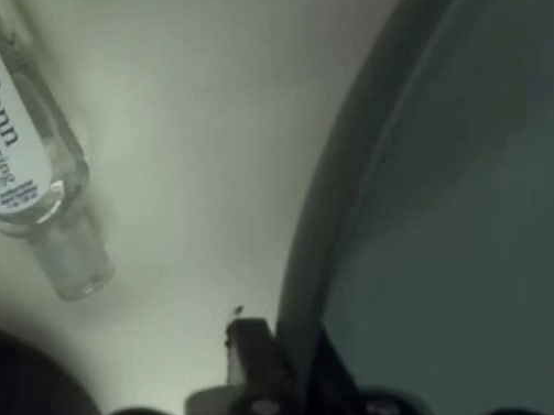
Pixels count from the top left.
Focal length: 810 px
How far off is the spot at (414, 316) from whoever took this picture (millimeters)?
202
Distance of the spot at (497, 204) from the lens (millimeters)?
199
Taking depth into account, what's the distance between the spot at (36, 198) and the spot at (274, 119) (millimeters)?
74
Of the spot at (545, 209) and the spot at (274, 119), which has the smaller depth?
spot at (545, 209)
